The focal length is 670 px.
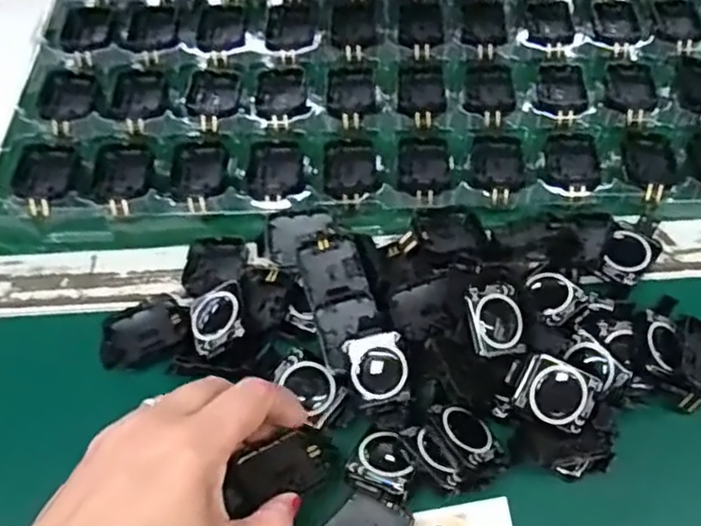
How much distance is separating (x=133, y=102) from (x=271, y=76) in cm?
9.0

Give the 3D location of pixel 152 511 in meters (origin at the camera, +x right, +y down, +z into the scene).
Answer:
(-0.070, 0.090, 0.245)

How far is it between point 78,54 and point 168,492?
35.8 centimetres

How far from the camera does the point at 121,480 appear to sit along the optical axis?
0.251m

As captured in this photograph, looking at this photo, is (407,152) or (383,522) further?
(407,152)

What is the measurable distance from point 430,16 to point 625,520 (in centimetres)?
36.5

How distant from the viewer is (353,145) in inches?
17.34

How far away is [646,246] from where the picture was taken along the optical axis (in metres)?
0.375

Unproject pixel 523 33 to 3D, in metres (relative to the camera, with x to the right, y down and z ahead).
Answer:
(0.124, -0.160, 0.484)

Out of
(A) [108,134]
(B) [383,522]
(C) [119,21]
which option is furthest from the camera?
(C) [119,21]

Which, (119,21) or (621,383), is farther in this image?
(119,21)

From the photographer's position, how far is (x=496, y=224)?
1.292 ft

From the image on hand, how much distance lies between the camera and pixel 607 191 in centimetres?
40.1

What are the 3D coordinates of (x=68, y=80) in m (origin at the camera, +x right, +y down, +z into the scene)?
(-0.180, -0.116, 0.491)

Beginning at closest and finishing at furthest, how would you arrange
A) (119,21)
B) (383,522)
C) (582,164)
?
(383,522)
(582,164)
(119,21)

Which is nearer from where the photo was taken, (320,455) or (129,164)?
(320,455)

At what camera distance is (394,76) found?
470mm

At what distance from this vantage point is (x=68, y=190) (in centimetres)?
43.8

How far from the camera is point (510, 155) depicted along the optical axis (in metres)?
0.424

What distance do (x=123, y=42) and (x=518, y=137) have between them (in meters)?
0.279

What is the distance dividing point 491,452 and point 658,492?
0.290 ft

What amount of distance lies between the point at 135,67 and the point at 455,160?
8.96 inches

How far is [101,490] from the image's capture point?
0.824 feet
